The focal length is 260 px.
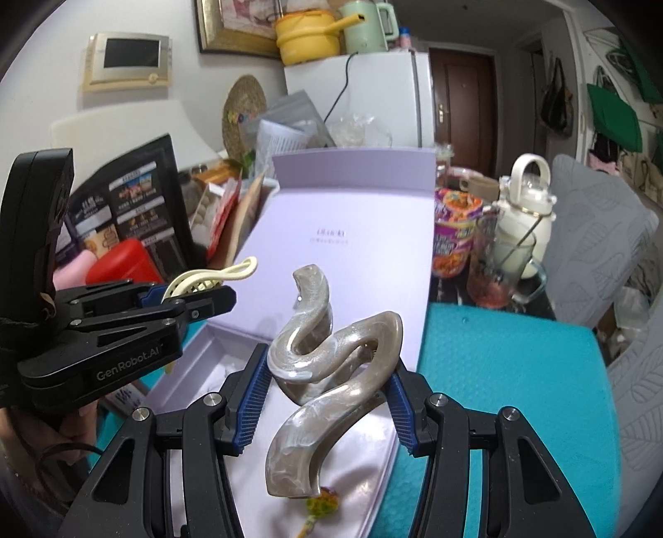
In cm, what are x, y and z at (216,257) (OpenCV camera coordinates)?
(-15.8, -3.6, 34.3)

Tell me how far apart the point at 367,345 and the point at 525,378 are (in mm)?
224

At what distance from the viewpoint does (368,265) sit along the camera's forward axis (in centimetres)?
24.6

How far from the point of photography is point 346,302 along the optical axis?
23.0cm

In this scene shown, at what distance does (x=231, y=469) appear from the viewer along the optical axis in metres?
0.178

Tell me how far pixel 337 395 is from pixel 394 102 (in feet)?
2.894

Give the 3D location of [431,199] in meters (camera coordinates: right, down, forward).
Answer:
(0.127, -0.100, 0.278)

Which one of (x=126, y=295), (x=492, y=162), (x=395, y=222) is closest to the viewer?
(x=126, y=295)

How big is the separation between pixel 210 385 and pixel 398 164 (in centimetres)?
34.4

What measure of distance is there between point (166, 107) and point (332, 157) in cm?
47.1

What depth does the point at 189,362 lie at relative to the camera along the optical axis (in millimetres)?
240

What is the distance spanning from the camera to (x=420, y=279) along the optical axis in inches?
8.82

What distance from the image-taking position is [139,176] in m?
0.269

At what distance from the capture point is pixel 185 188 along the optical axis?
0.435 metres

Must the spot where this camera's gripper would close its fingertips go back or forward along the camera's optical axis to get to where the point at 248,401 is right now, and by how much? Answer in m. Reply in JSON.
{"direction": "back", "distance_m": 0.050}

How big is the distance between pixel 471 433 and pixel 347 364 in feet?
0.208

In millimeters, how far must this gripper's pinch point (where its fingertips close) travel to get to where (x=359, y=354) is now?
23

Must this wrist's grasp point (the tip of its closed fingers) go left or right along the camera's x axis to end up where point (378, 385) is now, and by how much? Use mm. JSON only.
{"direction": "right", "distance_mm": 20}

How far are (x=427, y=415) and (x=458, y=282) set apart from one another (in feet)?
1.084

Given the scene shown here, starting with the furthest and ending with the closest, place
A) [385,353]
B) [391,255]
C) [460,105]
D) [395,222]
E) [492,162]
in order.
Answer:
[492,162], [460,105], [395,222], [391,255], [385,353]

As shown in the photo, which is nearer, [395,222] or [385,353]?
[385,353]

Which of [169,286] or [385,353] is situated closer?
[385,353]

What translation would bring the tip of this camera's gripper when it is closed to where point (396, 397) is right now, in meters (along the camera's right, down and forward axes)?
(0.025, 0.006, -0.045)

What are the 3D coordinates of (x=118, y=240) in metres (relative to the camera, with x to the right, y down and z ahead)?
(-0.310, -0.062, 0.286)

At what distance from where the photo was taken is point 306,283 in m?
0.140

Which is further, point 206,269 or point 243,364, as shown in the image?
point 206,269

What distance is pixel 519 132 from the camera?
1936 mm
